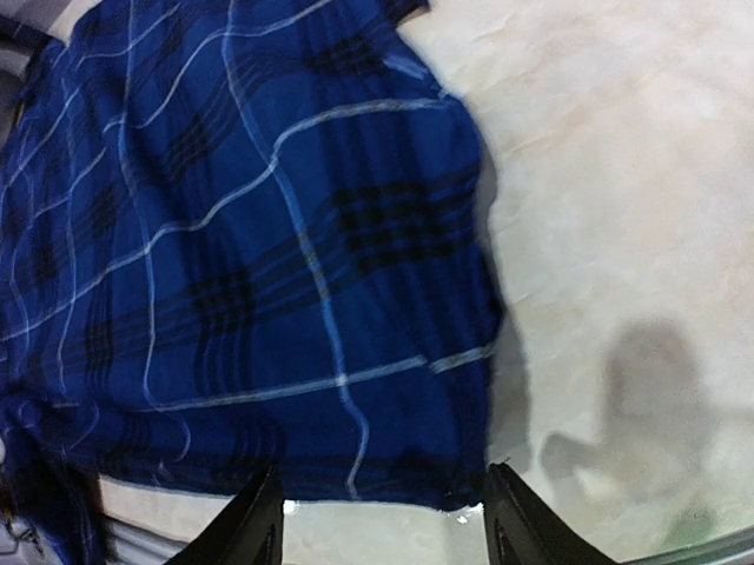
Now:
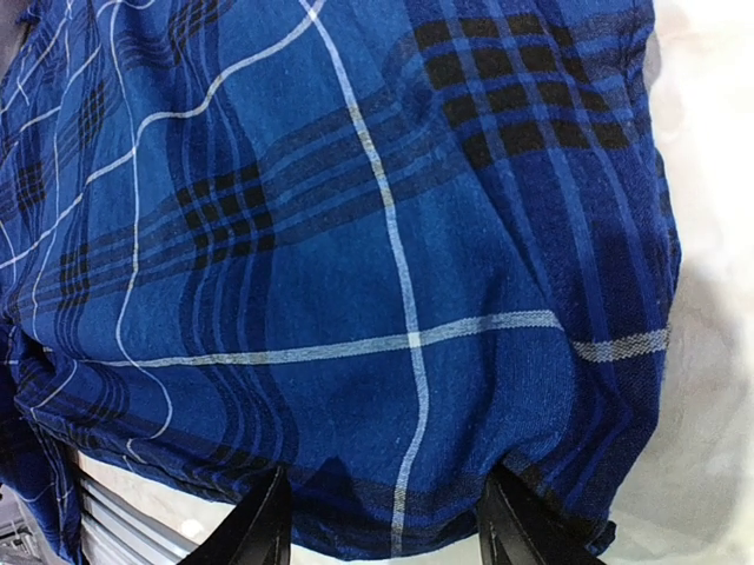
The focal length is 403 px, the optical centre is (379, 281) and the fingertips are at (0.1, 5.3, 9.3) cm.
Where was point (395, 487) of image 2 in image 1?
[355, 459]
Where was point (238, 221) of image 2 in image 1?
[232, 308]
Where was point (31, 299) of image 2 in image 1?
[55, 363]
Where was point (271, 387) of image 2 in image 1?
[261, 414]
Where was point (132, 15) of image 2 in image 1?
[134, 135]
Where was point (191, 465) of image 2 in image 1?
[213, 472]
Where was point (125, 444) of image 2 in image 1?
[155, 466]
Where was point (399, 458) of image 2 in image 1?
[354, 446]
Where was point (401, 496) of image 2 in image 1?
[358, 464]
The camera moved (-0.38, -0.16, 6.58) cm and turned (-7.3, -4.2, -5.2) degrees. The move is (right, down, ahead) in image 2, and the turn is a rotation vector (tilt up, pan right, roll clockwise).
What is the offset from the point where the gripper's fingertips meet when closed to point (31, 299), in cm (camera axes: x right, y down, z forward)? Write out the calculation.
In image 1: (55, 363)
Lens distortion: too large to triangulate
Depth ≈ 20.5 cm
Right of the camera ≈ -24.0 cm
Down from the camera ≈ 1.3 cm
From the fingertips = (right, down, depth) - fingertips = (-24.0, 1.3, 20.5) - (0.1, 5.3, 9.3) = (-24.1, -4.0, 11.2) cm
Would the fingertips close on that exact spot? no
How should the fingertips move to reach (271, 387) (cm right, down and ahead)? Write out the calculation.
In image 1: (261, 414)
Lens distortion: too large to triangulate
Depth ≈ 13.3 cm
Right of the camera ≈ -3.7 cm
Down from the camera ≈ 3.7 cm
From the fingertips = (right, down, depth) - fingertips = (-3.7, 3.7, 13.3) - (0.1, 5.3, 9.3) = (-3.8, -1.6, 4.0) cm
Would the fingertips close on that exact spot? no
